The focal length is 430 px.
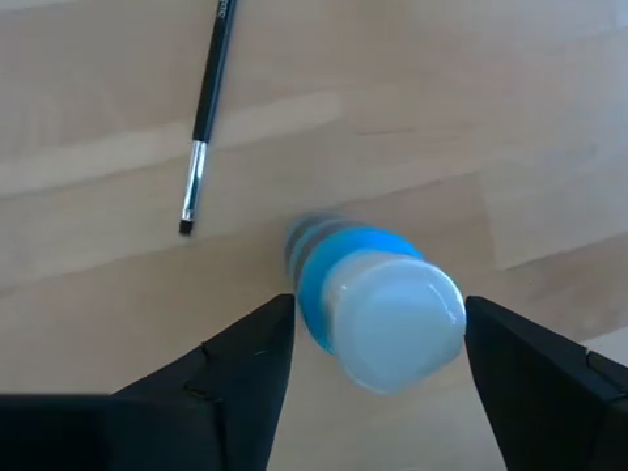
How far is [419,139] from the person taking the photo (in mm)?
178

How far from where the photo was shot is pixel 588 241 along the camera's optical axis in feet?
0.64

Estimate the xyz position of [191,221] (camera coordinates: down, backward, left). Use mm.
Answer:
(-5, -168, 47)

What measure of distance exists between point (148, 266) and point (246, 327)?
9.8 cm

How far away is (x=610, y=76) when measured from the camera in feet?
0.61

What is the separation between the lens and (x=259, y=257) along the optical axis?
0.17 metres

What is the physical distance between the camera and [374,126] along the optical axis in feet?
0.57

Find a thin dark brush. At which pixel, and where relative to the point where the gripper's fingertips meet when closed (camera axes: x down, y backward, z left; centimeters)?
(207, 118), offset (-6.4, -5.4, 5.7)

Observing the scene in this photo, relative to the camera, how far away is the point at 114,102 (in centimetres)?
16.0

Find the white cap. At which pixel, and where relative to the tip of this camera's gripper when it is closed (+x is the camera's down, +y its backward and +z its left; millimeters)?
(401, 321), offset (-4, 30, 0)

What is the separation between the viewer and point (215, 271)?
0.17m

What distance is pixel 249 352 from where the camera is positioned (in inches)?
2.88

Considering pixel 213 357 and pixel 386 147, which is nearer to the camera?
pixel 213 357

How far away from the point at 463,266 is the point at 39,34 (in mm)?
187

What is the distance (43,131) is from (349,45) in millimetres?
119

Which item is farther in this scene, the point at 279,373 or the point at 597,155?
the point at 597,155

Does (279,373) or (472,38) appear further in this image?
(472,38)

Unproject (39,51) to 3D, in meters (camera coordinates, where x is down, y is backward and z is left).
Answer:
(-0.065, -0.155, 0.097)

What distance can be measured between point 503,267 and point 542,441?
132 mm
